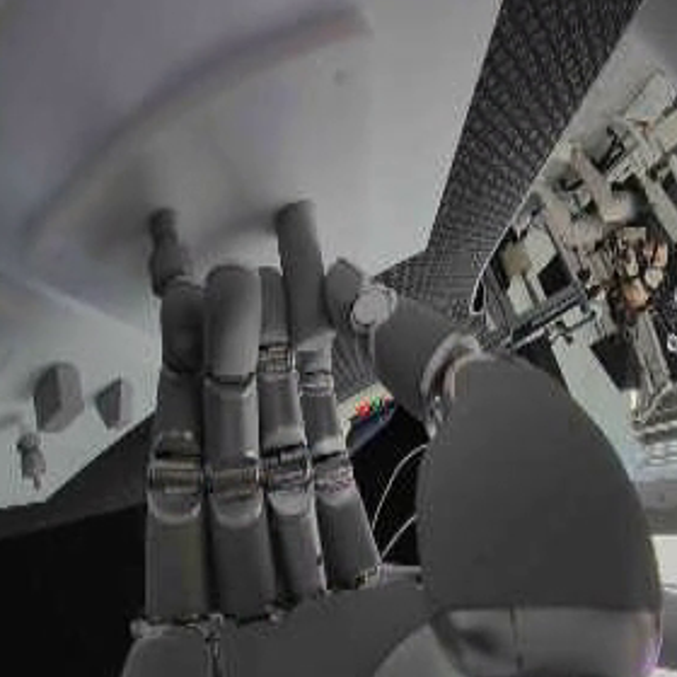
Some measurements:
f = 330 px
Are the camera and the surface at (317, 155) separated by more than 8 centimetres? yes
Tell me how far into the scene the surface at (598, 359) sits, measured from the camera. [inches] Roughly 94.4 inches from the viewpoint.
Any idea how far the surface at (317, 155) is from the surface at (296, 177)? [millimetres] It comes to 10 millimetres.
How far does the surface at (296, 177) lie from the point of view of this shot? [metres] Around 0.113 metres.
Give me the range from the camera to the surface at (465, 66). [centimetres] Depth: 10.1 centimetres.
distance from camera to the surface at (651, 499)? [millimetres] Depth: 1962 millimetres.
